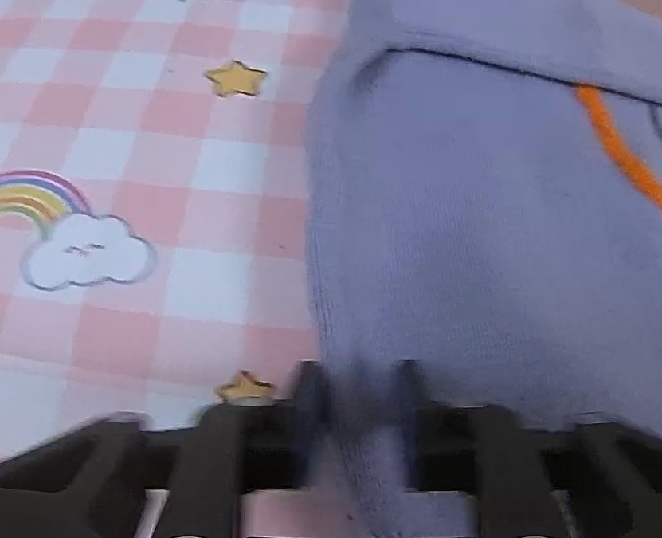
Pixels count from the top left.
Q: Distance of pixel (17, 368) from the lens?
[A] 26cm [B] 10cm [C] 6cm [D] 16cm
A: [D] 16cm
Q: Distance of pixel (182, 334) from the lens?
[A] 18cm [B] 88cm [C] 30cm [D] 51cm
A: [A] 18cm
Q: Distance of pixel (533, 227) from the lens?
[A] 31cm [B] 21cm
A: [B] 21cm
